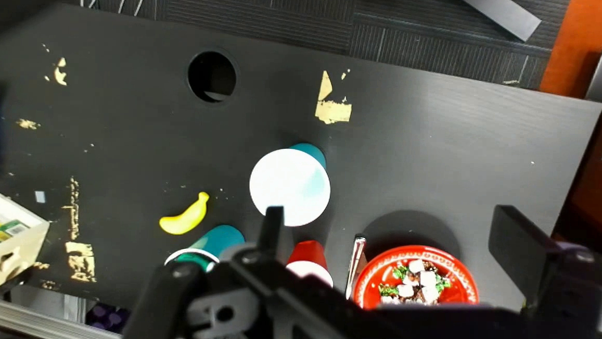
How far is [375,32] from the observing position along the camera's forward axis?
1223mm

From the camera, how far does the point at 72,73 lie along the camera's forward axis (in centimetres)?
59.1

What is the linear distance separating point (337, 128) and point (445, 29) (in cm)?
84.4

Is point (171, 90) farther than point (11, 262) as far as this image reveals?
No

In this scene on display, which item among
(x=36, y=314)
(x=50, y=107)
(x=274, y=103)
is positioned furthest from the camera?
(x=36, y=314)

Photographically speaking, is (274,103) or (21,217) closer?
(274,103)

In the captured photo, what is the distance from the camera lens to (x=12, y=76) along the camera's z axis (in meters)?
0.610

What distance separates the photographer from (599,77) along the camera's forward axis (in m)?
1.131

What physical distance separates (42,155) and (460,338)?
72.6 cm

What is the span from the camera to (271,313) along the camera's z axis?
0.098 meters

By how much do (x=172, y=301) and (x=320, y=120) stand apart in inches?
18.62

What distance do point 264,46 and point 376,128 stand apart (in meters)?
0.196

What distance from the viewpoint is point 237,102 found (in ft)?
1.855

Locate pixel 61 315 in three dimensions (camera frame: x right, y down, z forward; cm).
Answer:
(-45.9, 28.1, 74.5)

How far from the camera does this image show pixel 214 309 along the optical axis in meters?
0.112

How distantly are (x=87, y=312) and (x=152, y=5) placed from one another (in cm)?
100.3

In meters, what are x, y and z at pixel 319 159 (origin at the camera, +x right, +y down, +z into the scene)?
(0.026, -0.014, 0.524)

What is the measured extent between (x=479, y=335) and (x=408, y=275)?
1.713 ft

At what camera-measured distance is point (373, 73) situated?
1.718ft

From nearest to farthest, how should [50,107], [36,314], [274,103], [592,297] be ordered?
1. [592,297]
2. [274,103]
3. [50,107]
4. [36,314]

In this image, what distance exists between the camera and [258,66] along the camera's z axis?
54.5 cm

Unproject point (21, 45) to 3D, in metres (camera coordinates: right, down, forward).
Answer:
(-0.419, -0.185, 0.592)

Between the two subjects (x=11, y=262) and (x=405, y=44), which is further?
(x=405, y=44)
